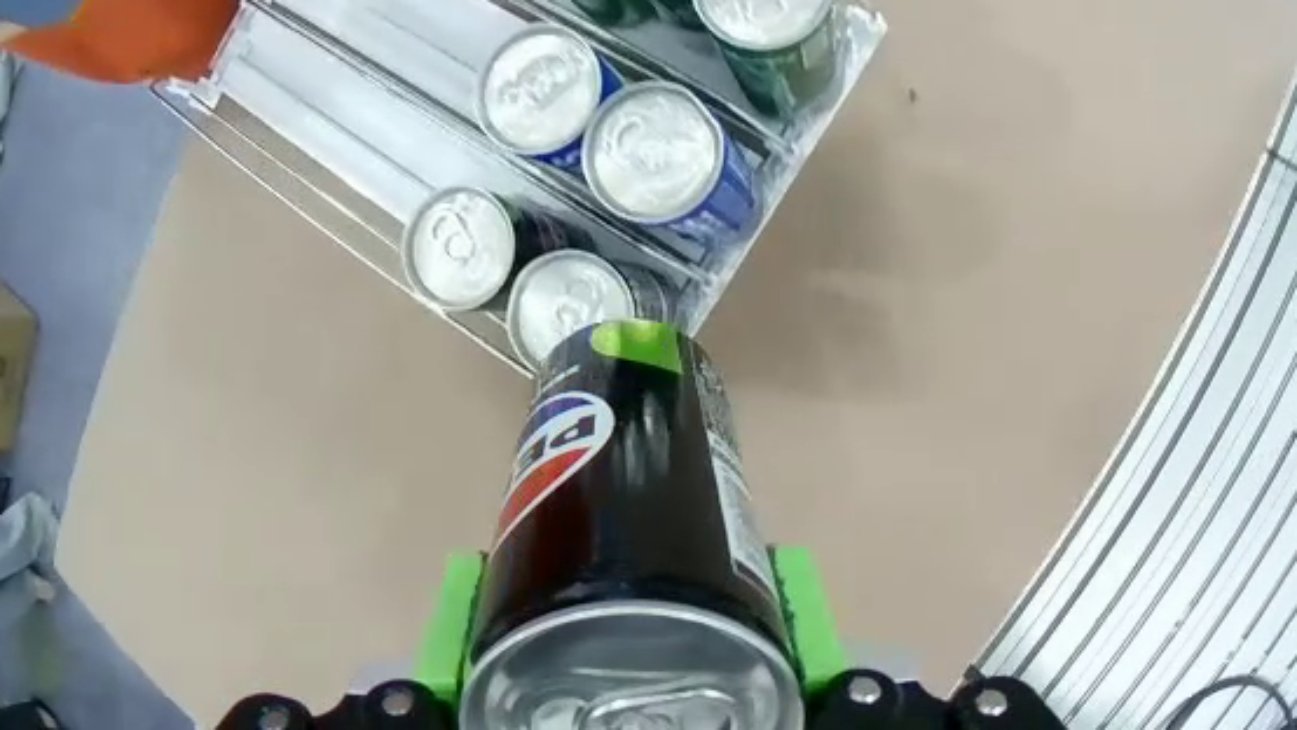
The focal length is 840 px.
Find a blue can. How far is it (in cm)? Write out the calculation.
Pixel: (544, 87)
Opposite edges: (515, 153), (574, 34)
Apparent size = √((574 - 515)² + (153 - 34)²) = 133 px
True size ≈ 5.1 cm
Distance = focal length × true size / apparent size = 840 × 5.1 / 133 = 32.2 cm
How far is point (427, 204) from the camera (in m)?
0.343
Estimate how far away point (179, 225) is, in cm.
53.1
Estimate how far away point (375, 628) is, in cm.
49.9
